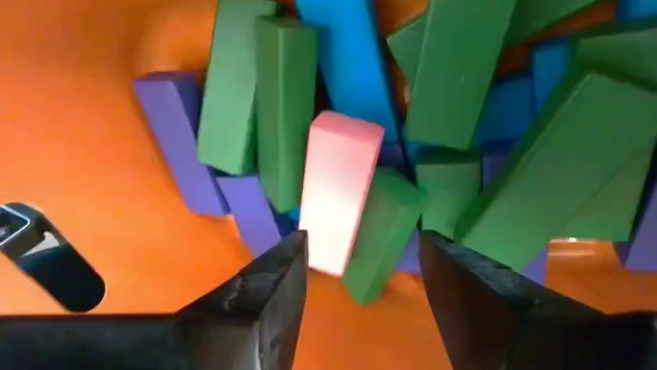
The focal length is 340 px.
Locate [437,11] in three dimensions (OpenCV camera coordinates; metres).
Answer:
(0.031, -0.050, 0.096)

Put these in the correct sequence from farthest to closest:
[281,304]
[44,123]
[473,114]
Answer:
[44,123]
[473,114]
[281,304]

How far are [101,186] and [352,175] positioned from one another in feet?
0.41

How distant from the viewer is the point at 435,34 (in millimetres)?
98

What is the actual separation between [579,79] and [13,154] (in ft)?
0.64

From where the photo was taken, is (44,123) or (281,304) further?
(44,123)

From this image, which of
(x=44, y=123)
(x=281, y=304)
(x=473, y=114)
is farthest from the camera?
(x=44, y=123)

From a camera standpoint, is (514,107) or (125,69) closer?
(514,107)

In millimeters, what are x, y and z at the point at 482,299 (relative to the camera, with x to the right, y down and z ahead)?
(32, 24, 69)

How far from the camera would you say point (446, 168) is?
0.398 ft

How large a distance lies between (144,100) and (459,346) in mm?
159

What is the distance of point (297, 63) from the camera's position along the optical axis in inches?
4.32

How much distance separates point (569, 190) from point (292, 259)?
8.4cm

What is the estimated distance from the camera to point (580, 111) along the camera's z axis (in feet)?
0.29

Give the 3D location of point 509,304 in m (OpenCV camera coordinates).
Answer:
(0.033, 0.022, 0.060)

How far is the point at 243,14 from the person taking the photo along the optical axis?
0.379 ft

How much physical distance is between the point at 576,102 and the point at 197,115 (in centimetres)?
14.2

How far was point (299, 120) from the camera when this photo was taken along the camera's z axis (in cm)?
12.0

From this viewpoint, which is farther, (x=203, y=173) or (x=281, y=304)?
(x=203, y=173)

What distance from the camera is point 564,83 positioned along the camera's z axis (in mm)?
94

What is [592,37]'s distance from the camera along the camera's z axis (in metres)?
0.09

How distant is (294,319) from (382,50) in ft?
0.30

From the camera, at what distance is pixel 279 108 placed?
115mm
